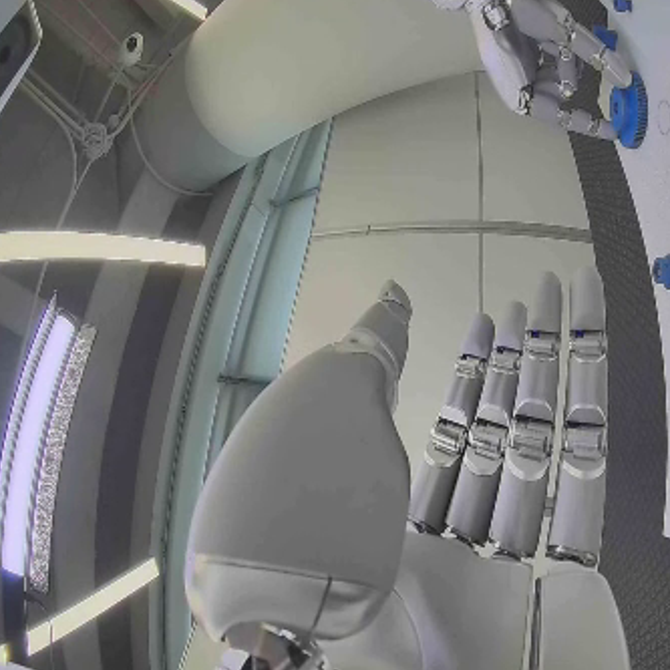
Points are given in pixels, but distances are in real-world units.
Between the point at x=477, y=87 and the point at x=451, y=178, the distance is 53 centimetres.
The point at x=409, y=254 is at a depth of 105 centimetres.
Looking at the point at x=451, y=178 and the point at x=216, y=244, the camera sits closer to the point at x=451, y=178.
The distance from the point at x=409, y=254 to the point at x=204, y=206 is 162 centimetres.
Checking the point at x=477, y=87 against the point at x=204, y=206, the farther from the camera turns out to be the point at x=204, y=206.
